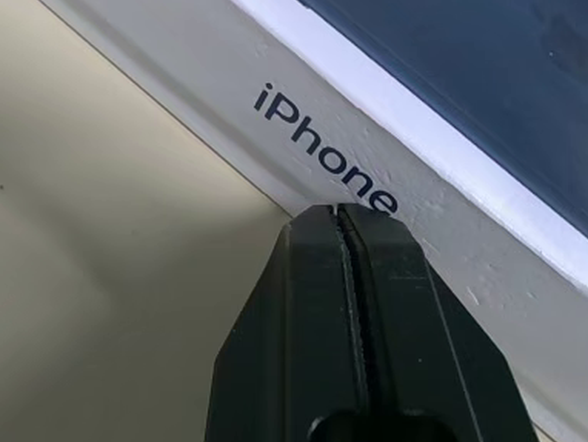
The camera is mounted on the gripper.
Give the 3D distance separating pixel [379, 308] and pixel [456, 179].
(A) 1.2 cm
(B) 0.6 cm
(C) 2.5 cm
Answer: (C) 2.5 cm
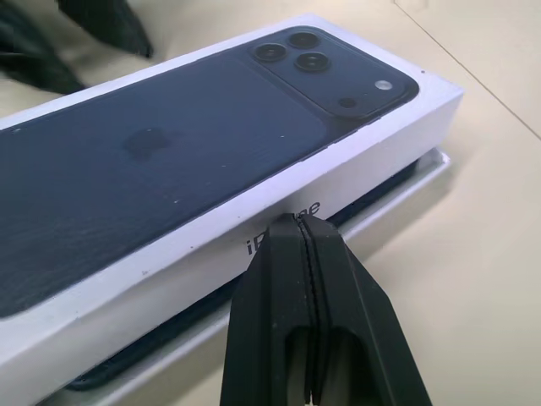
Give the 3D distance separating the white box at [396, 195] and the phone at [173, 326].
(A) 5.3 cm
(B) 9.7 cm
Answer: (B) 9.7 cm
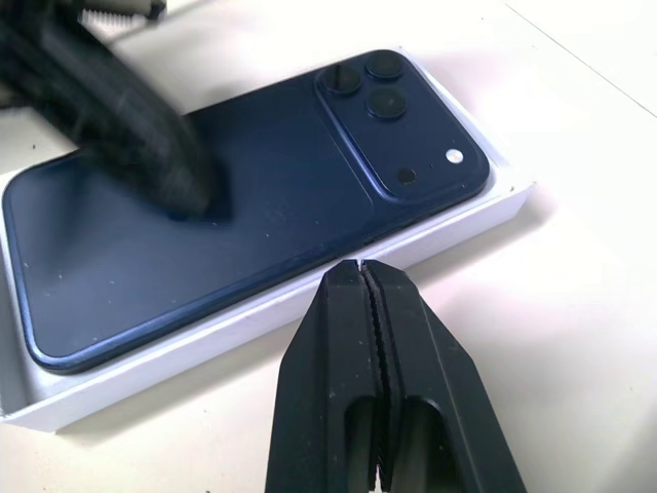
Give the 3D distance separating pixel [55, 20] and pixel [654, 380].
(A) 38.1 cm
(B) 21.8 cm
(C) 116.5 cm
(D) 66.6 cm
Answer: (B) 21.8 cm
